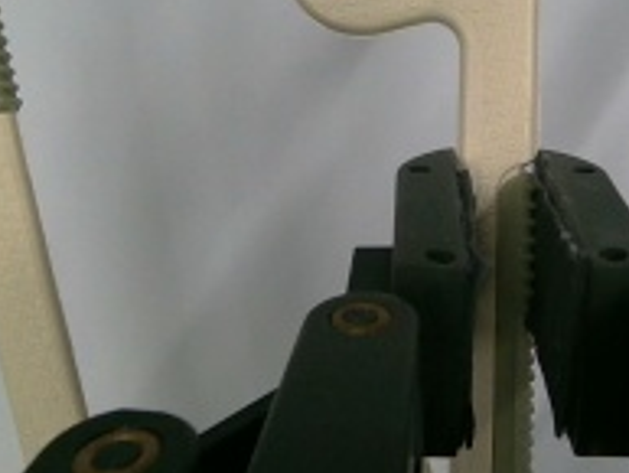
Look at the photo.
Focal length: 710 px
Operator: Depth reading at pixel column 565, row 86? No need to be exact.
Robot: 152 millimeters
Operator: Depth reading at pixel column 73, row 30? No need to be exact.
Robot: 169 millimeters
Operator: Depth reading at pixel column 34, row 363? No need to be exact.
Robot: 112 millimeters
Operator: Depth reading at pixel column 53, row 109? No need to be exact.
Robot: 169 millimeters
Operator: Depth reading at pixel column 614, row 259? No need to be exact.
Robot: 76 millimeters
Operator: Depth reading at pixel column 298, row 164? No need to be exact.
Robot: 161 millimeters
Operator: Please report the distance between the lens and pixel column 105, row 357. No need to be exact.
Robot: 168 millimeters
